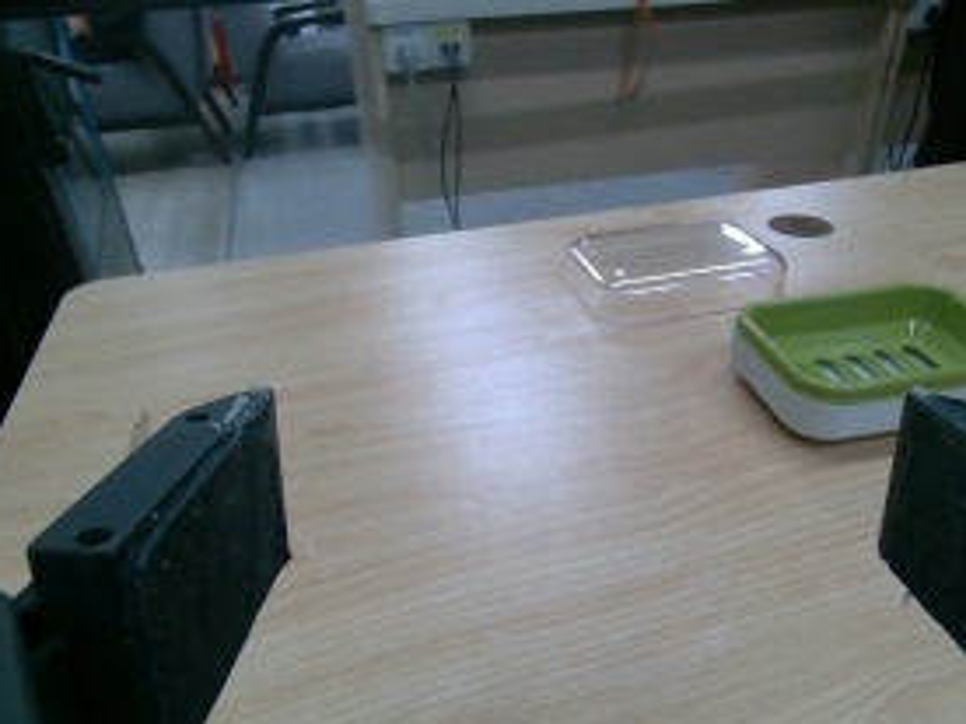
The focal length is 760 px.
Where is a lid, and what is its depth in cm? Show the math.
Location: (677, 267)
Edges: (567, 284), (782, 257)
Apparent size = sqrt((782 - 567)^2 + (284 - 257)^2) = 217 px
True size: about 13.9 cm
Distance from the camera = focal length * true size / apparent size = 760 * 13.9 / 217 = 48.7 cm
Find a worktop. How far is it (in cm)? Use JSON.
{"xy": [502, 526], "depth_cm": 32.5}
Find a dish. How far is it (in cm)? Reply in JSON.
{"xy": [887, 355], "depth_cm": 39.7}
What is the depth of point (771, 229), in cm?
59.3
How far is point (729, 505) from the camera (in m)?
0.33
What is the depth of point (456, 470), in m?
0.36
